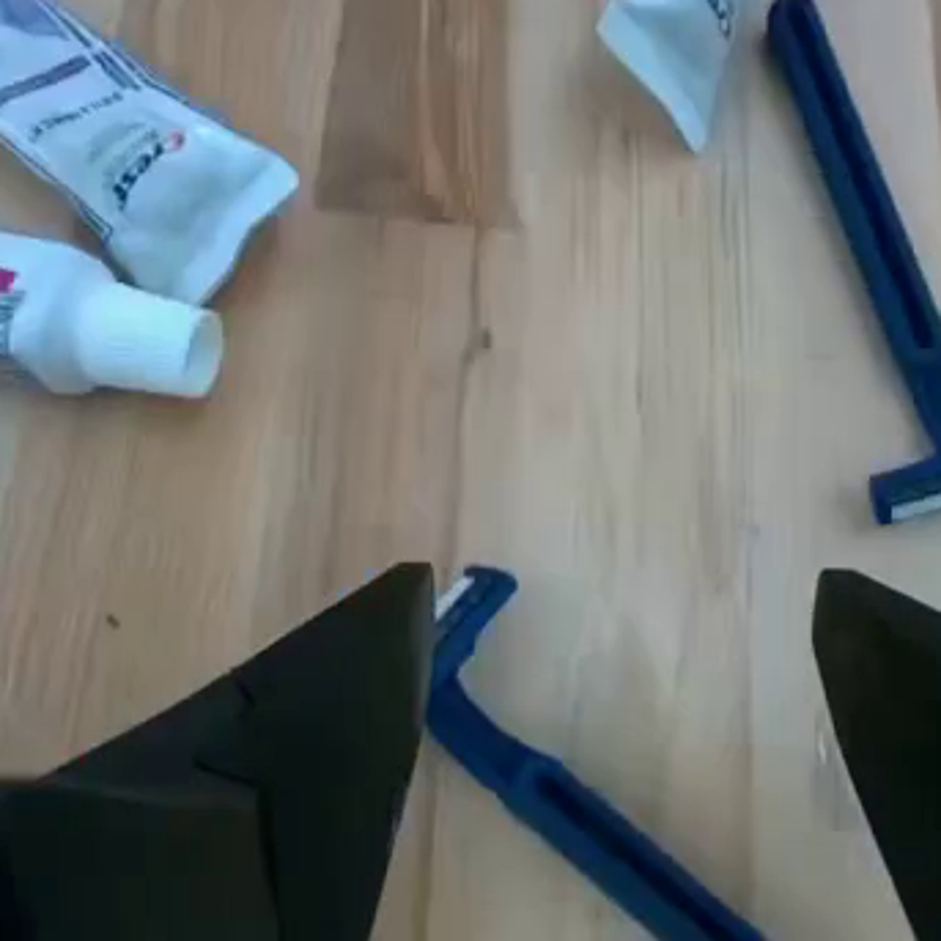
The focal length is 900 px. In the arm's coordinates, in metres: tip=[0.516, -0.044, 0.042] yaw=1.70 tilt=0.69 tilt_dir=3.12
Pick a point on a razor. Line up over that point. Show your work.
Razor: pixel (541, 761)
Going straight down, the gripper lands at: (567, 646)
Offset right in the image ≈ -0.005 m
Offset up in the image ≈ -0.018 m
Image right, in the arm's axes = (cos(yaw), sin(yaw)) = (cos(1.70), sin(1.70)) = (-0.129, 0.992)
Image up, in the arm's axes = (-sin(yaw), cos(yaw)) = (-0.992, -0.129)
Move = offset right × image right + offset up × image up = -0.005 × (-0.129, 0.992) + (-0.018) × (-0.992, -0.129) = (0.019, -0.003) m
Target = tip + move = (0.516, -0.044) + (0.019, -0.003) = (0.535, -0.047) m
Distance to move = √(0.019² + (-0.003)²) = 0.019 m
Lined up before the move (within 0.02 m)? 0.019 < 0.02, so yes
